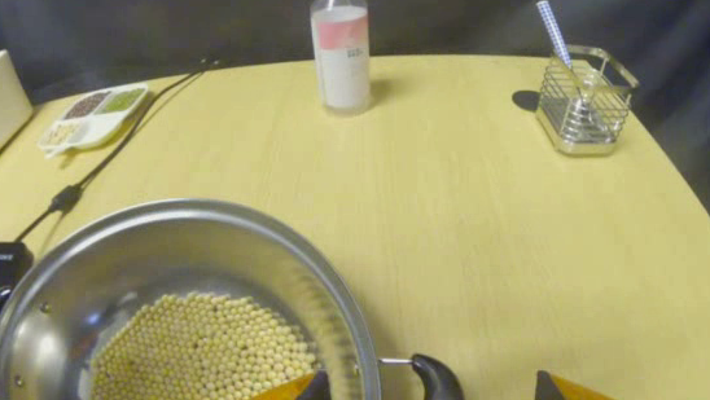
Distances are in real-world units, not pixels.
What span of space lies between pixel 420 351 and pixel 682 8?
0.650 meters

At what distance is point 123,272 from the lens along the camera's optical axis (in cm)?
27.4

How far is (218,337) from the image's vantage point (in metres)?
0.267

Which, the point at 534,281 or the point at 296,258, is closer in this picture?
the point at 296,258

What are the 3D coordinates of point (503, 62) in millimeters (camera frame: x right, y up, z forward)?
(212, 236, 562)

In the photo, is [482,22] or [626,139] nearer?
[626,139]

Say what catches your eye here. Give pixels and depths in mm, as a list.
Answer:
- pot (179, 346): 263 mm

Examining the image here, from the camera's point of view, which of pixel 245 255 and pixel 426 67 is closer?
pixel 245 255

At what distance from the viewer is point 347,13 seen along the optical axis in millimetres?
388

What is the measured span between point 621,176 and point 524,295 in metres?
0.198

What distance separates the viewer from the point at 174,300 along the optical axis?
0.286 metres

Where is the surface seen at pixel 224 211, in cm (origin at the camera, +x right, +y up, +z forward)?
(-8.3, -0.8, 25.4)

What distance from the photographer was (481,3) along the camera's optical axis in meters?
0.507

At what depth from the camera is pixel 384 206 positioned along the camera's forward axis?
36.0 cm

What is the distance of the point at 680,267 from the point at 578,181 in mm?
137

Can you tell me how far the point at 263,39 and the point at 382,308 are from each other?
19.94 inches

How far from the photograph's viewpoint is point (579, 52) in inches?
15.22

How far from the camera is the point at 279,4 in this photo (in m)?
0.541
